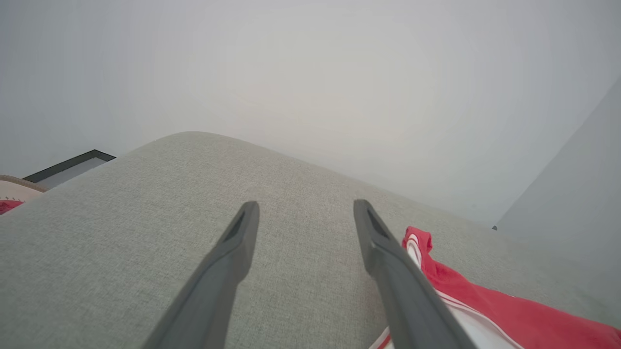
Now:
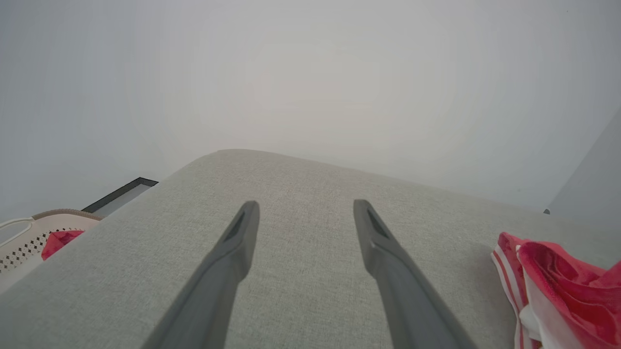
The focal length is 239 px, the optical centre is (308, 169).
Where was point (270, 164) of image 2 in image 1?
[242, 152]
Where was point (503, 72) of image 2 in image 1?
[474, 95]
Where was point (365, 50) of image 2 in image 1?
[351, 52]
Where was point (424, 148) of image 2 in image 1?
[394, 156]
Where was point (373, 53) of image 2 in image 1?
[358, 57]
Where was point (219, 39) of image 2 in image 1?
[202, 14]
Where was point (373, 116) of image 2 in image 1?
[350, 119]
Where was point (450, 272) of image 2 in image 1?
hidden
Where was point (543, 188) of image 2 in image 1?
[494, 206]
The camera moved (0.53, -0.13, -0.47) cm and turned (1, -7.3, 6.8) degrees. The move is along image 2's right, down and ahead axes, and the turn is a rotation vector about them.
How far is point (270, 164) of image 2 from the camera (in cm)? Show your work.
Same point in image 1: (242, 152)
Lens distortion: small
Without the rotation = (242, 152) rotated by (-1, 7.3, -6.8) degrees = (273, 163)
Shift in x = 273 - 270 = 3 px, too small to triangulate
Depth by eye: about 46.2 cm
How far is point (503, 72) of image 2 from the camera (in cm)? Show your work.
Same point in image 1: (474, 95)
Lens distortion: too large to triangulate
Depth by eye: about 52.6 cm
